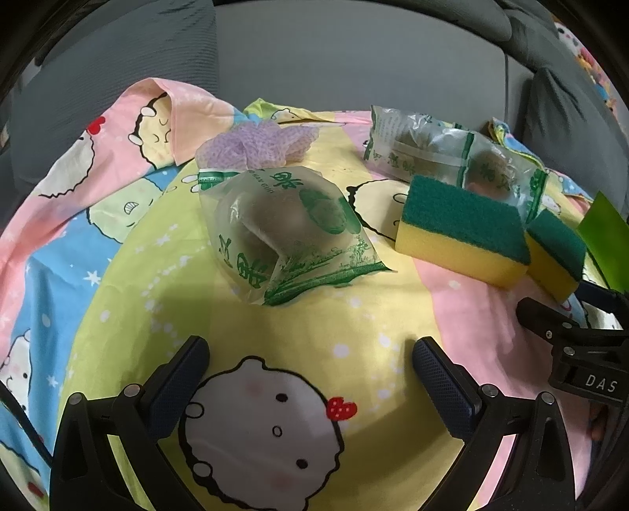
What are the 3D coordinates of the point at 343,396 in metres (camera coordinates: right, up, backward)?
(0.014, -0.055, -0.095)

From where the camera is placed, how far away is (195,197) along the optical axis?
21.0cm

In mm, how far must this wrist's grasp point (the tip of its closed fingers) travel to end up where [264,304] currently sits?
30

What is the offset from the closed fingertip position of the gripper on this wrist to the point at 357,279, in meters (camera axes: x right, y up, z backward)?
(0.027, 0.029, -0.006)

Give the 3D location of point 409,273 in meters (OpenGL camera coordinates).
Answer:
(0.060, -0.003, -0.140)

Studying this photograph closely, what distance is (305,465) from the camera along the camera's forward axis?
7.4cm

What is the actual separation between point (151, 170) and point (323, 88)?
0.37 m

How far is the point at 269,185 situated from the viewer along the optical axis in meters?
0.11

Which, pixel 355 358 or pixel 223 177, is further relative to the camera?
pixel 223 177

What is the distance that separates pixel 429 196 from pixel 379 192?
0.200ft

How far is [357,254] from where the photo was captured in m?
0.11

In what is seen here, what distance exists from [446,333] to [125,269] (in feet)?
0.73

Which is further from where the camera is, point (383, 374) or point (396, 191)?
point (396, 191)

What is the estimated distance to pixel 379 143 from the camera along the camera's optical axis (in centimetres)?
20.6

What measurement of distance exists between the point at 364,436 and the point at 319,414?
0.86 inches

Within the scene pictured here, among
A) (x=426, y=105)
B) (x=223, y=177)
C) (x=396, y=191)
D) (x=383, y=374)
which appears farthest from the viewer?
(x=426, y=105)

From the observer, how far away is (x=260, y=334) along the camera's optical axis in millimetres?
115

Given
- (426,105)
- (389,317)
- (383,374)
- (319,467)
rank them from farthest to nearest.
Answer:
(426,105) > (389,317) > (383,374) > (319,467)

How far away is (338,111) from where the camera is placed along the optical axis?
1.417ft

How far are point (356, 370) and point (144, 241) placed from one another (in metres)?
0.19

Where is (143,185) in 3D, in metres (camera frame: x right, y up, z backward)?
(-0.224, 0.112, -0.252)

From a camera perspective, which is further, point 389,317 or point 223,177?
point 223,177

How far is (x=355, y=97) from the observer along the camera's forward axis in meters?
0.42

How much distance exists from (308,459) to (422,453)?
49mm

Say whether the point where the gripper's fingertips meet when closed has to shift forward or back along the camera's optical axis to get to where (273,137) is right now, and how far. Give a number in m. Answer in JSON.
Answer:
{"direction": "forward", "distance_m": 0.066}

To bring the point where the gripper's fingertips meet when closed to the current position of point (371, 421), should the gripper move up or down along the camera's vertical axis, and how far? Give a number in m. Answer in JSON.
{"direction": "down", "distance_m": 0.030}

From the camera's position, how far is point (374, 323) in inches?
4.67
